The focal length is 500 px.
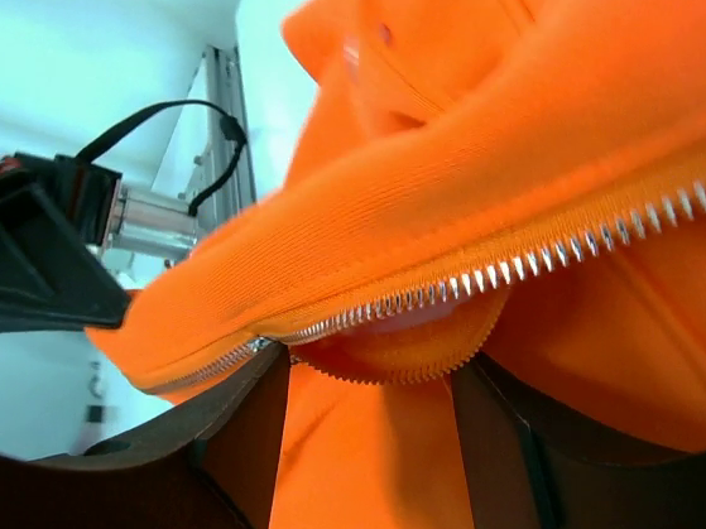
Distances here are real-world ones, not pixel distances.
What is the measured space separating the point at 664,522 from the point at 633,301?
0.08 meters

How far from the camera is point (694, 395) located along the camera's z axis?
4.08 inches

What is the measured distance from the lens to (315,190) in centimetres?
12.6

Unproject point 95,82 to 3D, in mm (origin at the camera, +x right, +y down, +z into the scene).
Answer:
(-380, -268, 759)

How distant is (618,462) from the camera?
6.0 centimetres

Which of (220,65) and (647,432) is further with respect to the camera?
(220,65)

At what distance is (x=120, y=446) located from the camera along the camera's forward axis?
77 mm

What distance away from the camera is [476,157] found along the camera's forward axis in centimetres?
10.0

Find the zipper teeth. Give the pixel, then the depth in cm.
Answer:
(508,273), 10.2 cm

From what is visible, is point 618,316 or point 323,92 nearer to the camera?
point 618,316

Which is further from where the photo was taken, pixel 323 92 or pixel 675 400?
pixel 323 92

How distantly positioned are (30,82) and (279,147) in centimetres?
55.7

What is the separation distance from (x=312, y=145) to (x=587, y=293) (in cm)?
14.2

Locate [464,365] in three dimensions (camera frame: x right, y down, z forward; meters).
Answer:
(0.029, 0.027, 0.129)

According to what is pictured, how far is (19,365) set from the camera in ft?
3.90

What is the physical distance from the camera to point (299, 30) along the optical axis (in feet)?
0.90

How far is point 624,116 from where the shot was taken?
0.09 metres
